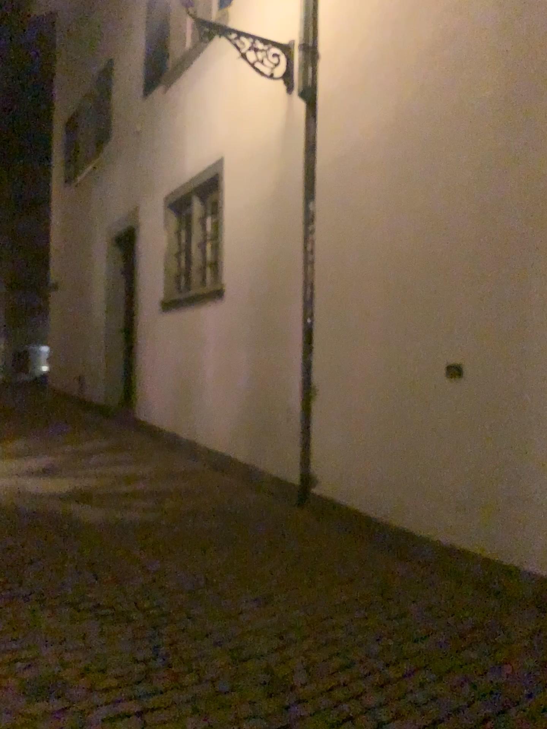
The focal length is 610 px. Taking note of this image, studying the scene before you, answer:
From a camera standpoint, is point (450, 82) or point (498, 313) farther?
point (450, 82)

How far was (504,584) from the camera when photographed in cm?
324

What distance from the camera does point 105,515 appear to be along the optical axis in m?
4.61

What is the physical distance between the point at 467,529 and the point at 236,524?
1.75 metres

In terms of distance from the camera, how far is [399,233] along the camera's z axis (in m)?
4.03

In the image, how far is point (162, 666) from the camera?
2.65m

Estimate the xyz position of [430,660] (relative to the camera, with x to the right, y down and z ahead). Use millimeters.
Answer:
(712, 1373, 2773)

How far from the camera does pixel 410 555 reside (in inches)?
152

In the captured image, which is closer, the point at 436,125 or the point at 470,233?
the point at 470,233

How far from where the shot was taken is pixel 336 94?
4637 millimetres

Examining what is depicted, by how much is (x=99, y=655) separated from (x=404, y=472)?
2.07m

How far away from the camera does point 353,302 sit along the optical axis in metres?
4.41

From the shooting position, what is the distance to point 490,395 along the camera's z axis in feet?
11.1

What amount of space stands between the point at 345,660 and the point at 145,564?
58.1 inches

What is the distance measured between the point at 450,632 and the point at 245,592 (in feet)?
3.61

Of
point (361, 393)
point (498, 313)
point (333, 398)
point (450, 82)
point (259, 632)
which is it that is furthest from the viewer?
point (333, 398)

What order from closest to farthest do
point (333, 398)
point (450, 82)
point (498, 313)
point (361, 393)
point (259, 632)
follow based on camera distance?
point (259, 632)
point (498, 313)
point (450, 82)
point (361, 393)
point (333, 398)

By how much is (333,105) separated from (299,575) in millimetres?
3380

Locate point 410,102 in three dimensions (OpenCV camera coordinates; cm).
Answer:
(89, -165, 398)

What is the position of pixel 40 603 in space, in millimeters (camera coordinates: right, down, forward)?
(-1181, 1256, 3121)

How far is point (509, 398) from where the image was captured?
329 cm

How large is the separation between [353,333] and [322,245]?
2.71 ft
